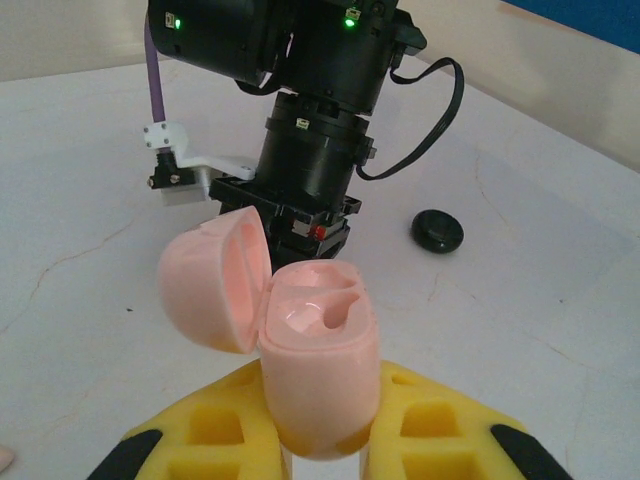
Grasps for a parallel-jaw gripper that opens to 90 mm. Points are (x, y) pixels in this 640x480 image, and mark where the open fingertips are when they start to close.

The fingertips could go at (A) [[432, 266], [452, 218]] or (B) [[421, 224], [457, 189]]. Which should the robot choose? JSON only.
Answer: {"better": "A", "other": "finger_hits_object"}

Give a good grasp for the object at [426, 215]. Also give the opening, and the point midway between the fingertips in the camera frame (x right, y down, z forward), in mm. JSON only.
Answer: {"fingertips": [[401, 219], [468, 253]], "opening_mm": 70, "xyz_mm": [110, -3, 378]}

